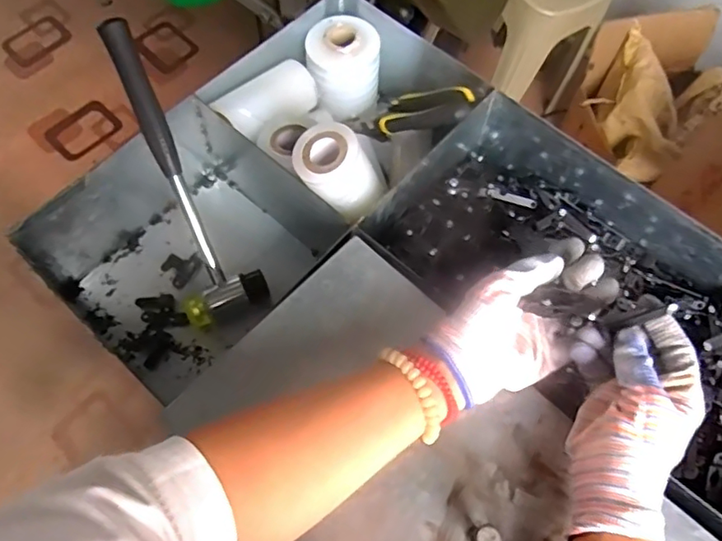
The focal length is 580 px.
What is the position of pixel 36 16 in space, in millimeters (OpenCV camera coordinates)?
(-959, -754, 1708)

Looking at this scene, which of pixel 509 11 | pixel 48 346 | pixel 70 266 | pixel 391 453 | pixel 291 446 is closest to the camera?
pixel 291 446

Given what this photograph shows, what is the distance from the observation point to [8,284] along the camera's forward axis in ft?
4.70

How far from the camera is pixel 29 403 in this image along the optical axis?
4.301ft

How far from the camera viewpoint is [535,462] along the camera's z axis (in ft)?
1.32

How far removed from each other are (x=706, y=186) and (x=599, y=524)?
3.119 ft

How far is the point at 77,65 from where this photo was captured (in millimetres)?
1721

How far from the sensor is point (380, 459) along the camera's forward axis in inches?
13.65

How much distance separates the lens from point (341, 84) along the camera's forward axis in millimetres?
603

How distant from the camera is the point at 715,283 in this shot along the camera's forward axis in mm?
526

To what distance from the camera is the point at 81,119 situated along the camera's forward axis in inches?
63.04

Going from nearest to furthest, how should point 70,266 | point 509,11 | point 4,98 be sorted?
point 70,266 < point 509,11 < point 4,98

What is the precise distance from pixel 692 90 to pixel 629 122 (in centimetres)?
18.9

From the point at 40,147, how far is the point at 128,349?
1257mm

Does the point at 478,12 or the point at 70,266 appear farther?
the point at 478,12

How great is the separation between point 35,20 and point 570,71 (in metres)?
1.53

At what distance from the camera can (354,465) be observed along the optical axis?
1.108ft

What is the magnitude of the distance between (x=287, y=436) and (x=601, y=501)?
7.56 inches

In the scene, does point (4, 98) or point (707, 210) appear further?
point (4, 98)

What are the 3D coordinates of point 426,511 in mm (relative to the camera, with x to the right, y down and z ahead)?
(44, 161, 385)

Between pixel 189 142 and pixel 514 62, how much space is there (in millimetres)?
948

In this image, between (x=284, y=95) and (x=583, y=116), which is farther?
(x=583, y=116)

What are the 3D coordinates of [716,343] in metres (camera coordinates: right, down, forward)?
(0.305, 0.063, 0.495)
